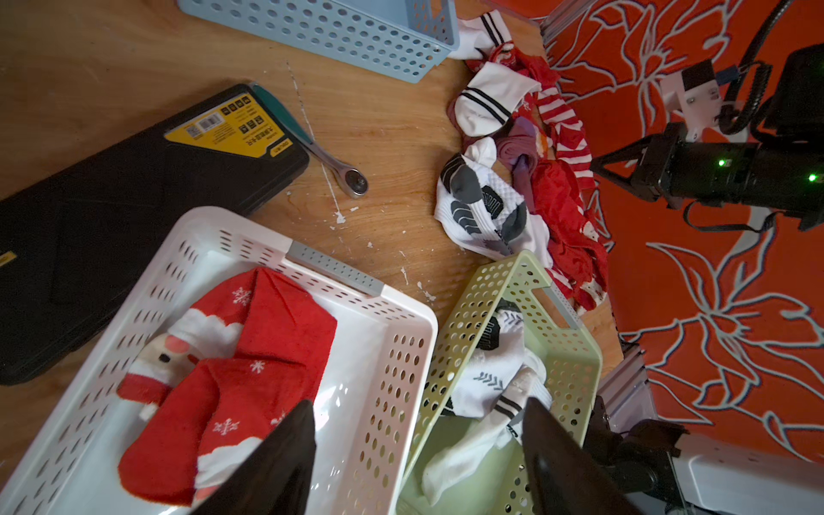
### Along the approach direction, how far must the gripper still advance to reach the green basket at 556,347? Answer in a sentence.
The remaining forward travel before the fingers are even with the green basket at 556,347 is 27.1 centimetres.

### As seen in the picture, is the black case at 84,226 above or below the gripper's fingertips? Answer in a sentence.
In the picture, the black case at 84,226 is above the gripper's fingertips.

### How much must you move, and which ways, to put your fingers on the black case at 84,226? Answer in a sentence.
The gripper-frame move from the fingertips to the black case at 84,226 is 22.8 centimetres to the left, 1.2 centimetres up and 12.0 centimetres forward.

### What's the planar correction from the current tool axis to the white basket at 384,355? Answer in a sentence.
Aligning the claw with the white basket at 384,355 in the gripper's own frame takes 3.4 centimetres to the left and 14.5 centimetres down.

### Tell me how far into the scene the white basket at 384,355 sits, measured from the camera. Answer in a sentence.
Measured from the camera, the white basket at 384,355 is 30.8 centimetres away.

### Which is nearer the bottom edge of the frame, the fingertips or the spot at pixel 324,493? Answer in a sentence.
The spot at pixel 324,493 is nearer the bottom of the frame than the fingertips.

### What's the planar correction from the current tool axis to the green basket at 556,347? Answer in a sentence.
The in-plane displacement from the gripper axis to the green basket at 556,347 amounts to 21.5 centimetres to the right and 24.0 centimetres down.

